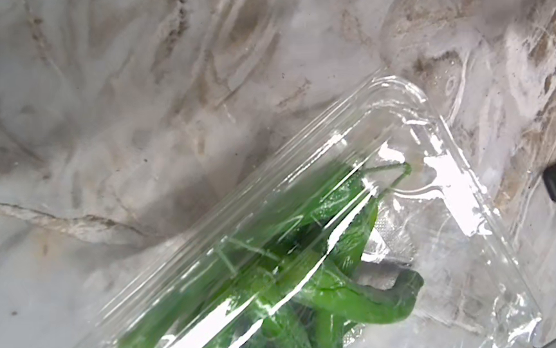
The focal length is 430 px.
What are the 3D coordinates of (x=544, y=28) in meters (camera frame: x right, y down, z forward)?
(0.149, -0.076, 0.229)

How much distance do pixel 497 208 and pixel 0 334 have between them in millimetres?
249

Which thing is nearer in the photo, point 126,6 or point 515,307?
point 126,6

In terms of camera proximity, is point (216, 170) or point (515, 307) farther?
point (515, 307)

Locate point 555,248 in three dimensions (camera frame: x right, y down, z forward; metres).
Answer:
(0.176, 0.044, 0.262)

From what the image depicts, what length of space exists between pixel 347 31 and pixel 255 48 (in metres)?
0.045

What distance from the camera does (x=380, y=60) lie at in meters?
0.206

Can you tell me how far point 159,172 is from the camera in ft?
0.617

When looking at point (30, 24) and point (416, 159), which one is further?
point (416, 159)

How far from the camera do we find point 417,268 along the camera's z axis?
235mm

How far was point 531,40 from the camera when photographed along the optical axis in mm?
228

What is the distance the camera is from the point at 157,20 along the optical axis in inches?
6.98

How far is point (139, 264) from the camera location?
193 millimetres

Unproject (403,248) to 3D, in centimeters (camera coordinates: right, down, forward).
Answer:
(6.9, 3.8, 23.0)

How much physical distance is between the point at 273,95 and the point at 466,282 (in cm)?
15.4

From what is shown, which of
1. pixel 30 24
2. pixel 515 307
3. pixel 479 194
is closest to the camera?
pixel 30 24

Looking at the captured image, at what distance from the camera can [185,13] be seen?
0.589 feet

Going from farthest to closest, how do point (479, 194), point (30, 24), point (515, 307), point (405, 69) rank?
point (515, 307), point (479, 194), point (405, 69), point (30, 24)

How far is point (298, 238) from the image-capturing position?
194mm

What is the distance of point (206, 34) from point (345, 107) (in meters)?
0.071

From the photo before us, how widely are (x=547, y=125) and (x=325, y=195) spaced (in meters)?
0.146

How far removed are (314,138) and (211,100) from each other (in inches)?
1.98

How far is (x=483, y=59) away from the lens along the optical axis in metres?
0.222
